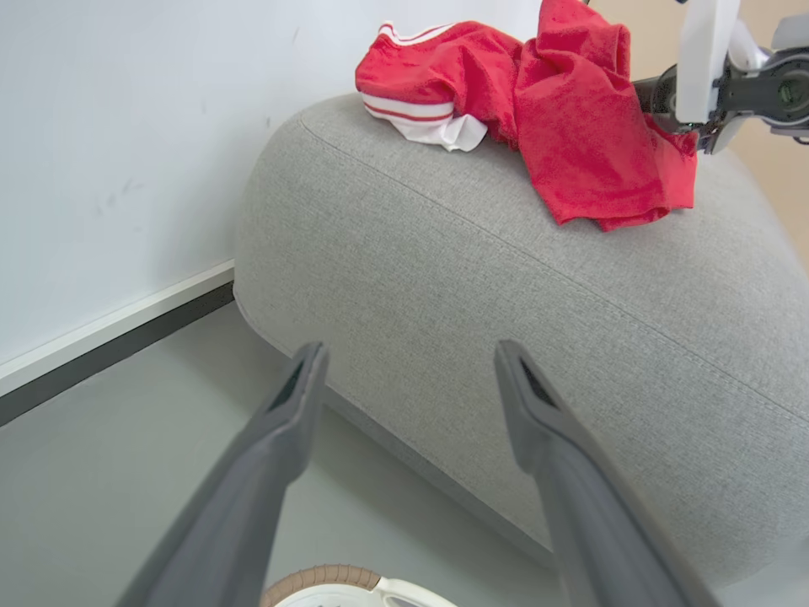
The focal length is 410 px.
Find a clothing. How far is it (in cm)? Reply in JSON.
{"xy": [458, 83], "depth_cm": 31.3}
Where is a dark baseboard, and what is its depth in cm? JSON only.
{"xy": [27, 399], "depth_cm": 41.0}
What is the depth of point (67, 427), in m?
0.419
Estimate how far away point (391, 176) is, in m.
0.324
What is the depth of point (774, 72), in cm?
23.5
